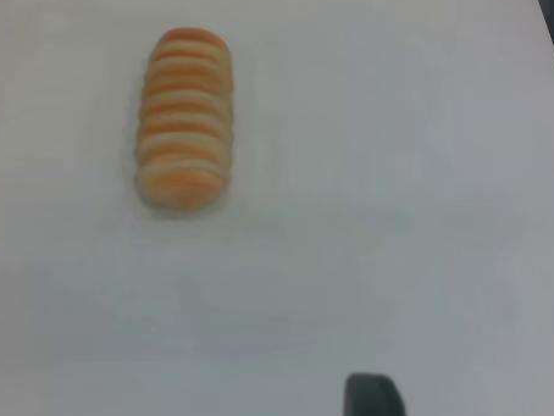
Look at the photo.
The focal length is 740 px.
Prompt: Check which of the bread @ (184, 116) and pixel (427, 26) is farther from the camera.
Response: pixel (427, 26)

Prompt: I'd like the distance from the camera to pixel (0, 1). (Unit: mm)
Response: 584

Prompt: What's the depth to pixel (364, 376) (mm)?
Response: 438

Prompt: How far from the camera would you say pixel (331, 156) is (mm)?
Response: 530

